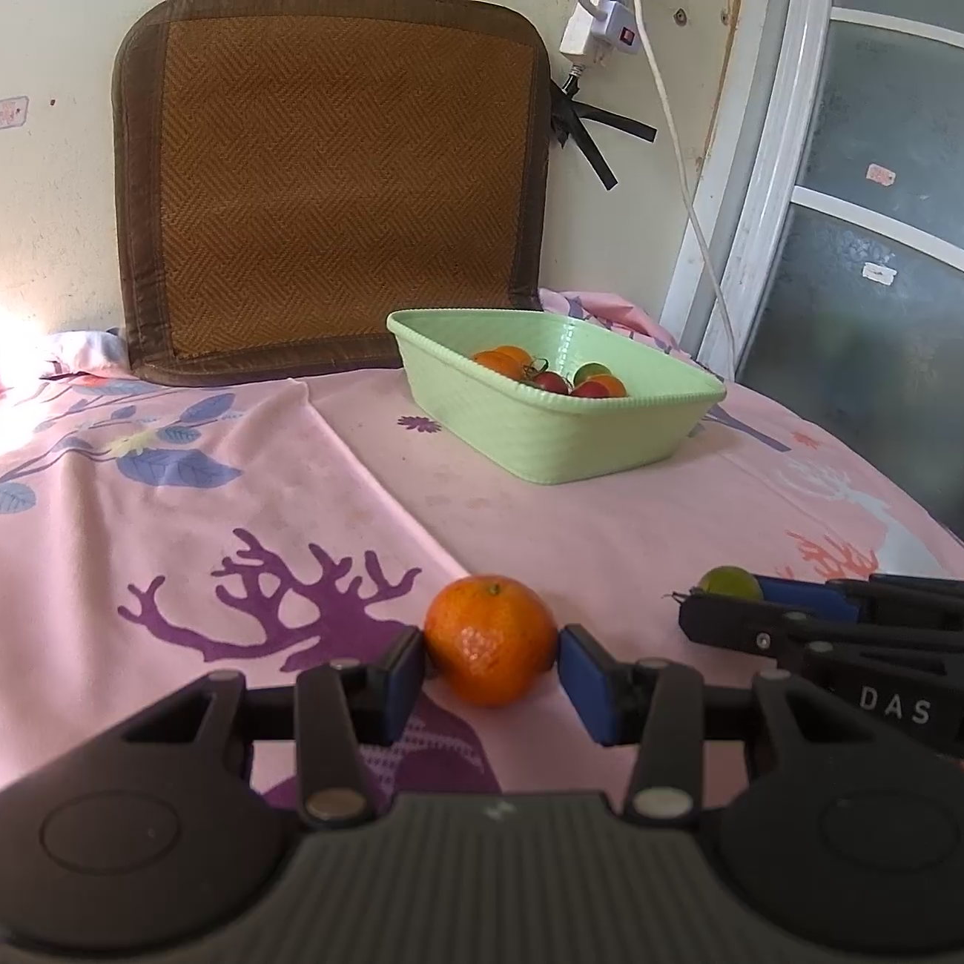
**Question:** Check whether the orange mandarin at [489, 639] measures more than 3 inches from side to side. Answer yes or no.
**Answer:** No

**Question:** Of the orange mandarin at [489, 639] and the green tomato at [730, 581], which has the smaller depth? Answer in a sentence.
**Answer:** In the depth comparison of the orange mandarin at [489, 639] and the green tomato at [730, 581], the closer one is the orange mandarin.

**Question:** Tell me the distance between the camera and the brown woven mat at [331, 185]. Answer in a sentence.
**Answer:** Relative to the camera, the brown woven mat at [331, 185] sits at a depth of 14.8 inches.

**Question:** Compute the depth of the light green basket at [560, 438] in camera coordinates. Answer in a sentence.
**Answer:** The light green basket at [560, 438] appears at a camera distance of 10.2 inches.

